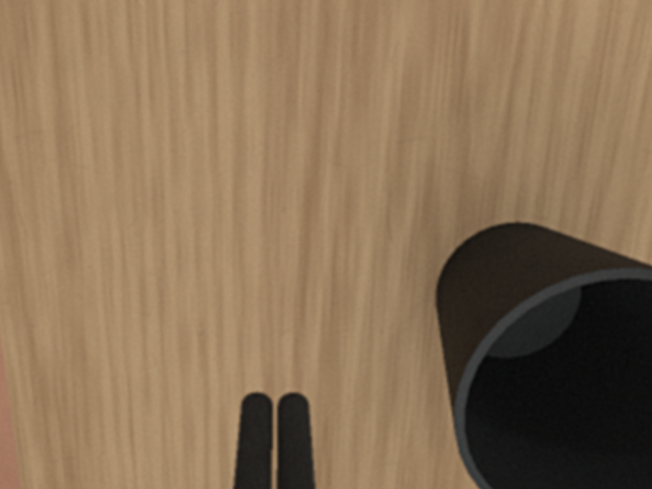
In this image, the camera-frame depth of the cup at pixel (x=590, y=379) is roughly 27.5 centimetres.
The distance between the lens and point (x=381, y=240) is 28.8 centimetres.
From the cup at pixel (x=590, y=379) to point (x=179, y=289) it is 17.0 centimetres.
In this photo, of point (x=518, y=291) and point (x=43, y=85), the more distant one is point (x=43, y=85).
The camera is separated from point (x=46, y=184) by 27.3 centimetres.
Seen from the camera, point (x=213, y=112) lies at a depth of 26.8 centimetres.
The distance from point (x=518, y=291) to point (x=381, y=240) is 9.0 centimetres.
